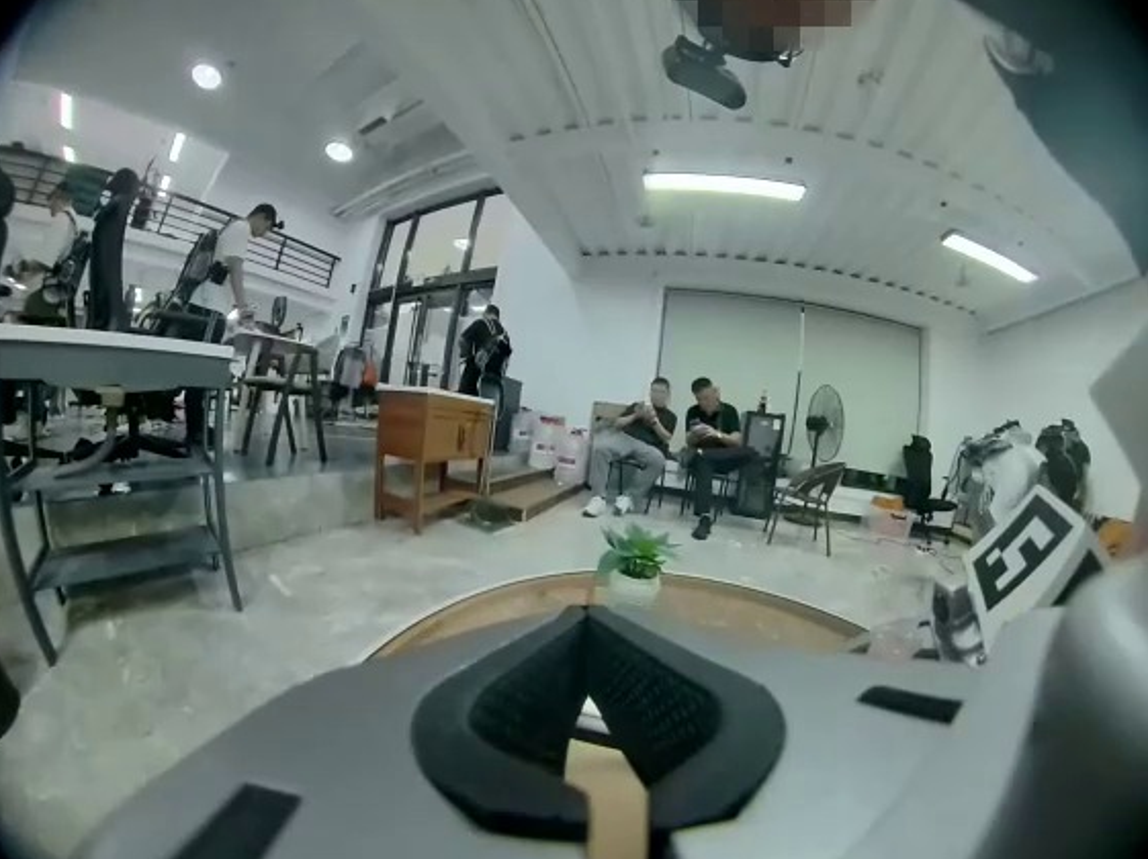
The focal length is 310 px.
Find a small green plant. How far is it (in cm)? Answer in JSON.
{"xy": [637, 555], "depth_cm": 36.8}
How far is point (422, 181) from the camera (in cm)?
441.6
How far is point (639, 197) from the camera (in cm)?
235.3
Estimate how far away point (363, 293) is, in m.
5.261
